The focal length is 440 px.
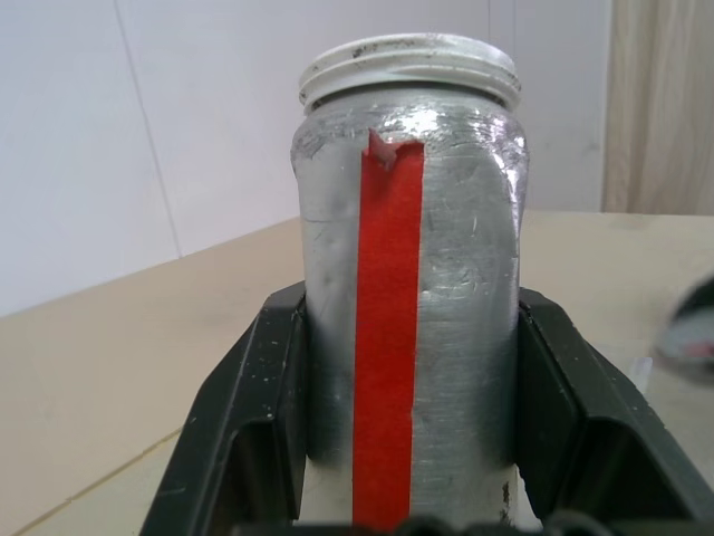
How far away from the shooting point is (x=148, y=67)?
64.0 centimetres

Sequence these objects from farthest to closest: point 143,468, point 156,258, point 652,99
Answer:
point 652,99
point 156,258
point 143,468

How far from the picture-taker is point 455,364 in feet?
0.220

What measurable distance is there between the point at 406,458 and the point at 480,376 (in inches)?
0.66

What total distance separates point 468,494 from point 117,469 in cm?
24.4

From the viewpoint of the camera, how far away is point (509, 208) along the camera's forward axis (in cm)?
6.9

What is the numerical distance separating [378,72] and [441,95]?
10 mm

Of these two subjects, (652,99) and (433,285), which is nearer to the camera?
(433,285)

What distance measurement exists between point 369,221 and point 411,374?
24mm

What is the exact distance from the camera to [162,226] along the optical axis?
671mm

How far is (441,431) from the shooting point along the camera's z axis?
6.8 centimetres

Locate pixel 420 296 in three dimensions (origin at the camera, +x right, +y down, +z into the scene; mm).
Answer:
(9, 5, 65)

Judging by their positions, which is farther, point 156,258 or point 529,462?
point 156,258

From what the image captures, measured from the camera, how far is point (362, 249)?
6.5cm

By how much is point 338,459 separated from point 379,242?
0.118ft

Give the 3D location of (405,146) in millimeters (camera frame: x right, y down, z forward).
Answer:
(7, -17, 65)

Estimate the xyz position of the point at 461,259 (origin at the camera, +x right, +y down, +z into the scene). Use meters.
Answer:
(0.015, -0.001, 0.066)

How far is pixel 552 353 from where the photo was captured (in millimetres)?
66

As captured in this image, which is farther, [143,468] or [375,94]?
[143,468]

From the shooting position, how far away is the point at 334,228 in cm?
6.8

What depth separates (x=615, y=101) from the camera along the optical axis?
103.0 cm

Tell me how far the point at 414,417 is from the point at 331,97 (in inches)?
2.04

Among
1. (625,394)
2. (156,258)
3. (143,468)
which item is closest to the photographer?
(625,394)
